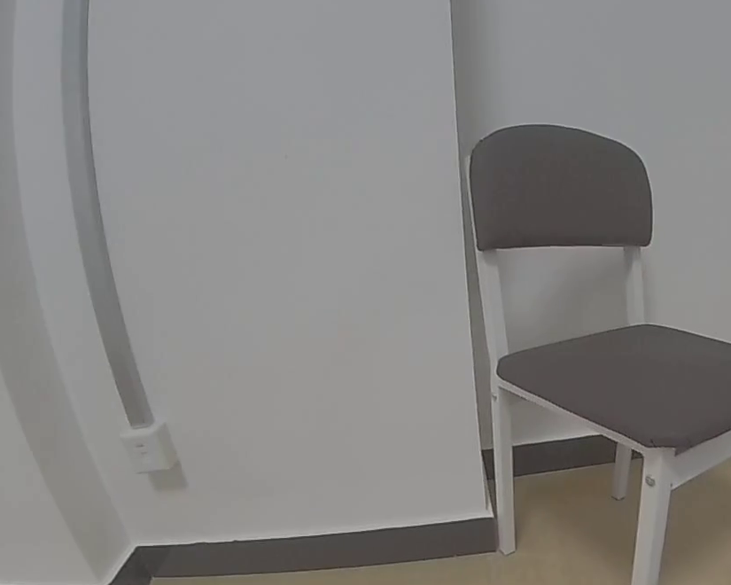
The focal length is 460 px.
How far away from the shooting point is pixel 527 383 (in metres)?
0.607

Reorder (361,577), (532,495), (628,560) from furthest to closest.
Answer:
(532,495)
(361,577)
(628,560)

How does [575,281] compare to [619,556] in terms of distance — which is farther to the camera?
[575,281]

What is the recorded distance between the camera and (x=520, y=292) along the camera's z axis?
1008 millimetres

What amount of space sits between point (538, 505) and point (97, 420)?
0.967m

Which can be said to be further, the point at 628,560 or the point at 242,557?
the point at 242,557

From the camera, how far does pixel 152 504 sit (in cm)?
90.1

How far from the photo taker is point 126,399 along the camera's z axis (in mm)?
857

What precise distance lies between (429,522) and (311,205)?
611 mm

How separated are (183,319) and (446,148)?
1.697 ft

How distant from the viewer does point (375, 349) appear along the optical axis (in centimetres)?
78.3

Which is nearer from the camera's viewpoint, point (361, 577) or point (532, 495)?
point (361, 577)

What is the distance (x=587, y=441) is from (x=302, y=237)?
0.838m

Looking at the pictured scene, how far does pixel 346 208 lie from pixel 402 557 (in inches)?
26.15

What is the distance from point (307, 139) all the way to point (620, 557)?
93.9cm

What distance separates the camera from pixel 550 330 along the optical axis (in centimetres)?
100.7

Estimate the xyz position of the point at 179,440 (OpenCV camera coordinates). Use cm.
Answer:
(-36.9, 26.0, 86.7)

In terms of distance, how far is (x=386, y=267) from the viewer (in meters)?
0.762

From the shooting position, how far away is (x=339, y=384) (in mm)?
801

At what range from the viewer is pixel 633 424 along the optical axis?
1.341ft

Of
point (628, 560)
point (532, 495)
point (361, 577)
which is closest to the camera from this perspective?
point (628, 560)

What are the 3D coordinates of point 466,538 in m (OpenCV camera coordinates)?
(0.180, 0.479, 0.801)

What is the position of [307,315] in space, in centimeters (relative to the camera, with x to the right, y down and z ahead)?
(-9.7, 3.7, 79.3)
